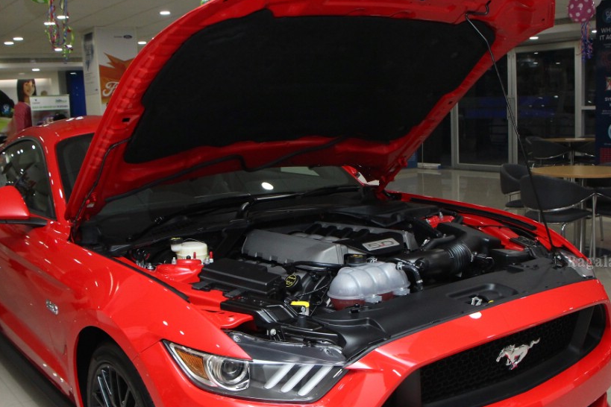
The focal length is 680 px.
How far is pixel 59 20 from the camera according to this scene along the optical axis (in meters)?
6.94

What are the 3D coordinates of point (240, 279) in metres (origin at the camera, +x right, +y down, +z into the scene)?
(-0.20, 0.24, 2.12)

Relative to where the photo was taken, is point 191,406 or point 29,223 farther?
point 29,223

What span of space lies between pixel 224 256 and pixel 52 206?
71cm

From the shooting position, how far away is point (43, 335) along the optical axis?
2553 millimetres

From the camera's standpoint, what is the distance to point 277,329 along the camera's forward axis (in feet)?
5.86

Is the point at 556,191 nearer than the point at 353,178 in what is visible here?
No

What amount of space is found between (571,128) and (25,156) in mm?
11487

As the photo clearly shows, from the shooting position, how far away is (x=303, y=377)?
165cm

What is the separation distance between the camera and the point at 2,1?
30.8 feet

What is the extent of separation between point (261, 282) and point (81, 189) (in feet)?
2.47

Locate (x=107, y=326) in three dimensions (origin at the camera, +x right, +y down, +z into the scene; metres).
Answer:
(-0.58, 0.36, 2.00)

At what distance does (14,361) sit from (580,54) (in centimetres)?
1144

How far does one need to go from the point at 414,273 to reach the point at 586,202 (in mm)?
4140

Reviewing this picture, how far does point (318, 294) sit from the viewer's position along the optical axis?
2200mm

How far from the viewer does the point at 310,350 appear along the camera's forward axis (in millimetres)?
1707

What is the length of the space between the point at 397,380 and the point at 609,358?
2.89 feet

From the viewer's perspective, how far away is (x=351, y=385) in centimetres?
162

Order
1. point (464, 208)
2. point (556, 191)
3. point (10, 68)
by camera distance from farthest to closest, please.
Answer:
point (10, 68) > point (556, 191) > point (464, 208)

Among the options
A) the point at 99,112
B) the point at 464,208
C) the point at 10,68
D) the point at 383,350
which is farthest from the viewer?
the point at 10,68

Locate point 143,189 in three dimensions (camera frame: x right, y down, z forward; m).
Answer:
(-0.63, -0.05, 2.67)

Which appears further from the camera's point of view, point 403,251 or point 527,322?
point 403,251

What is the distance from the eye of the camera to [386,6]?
221cm
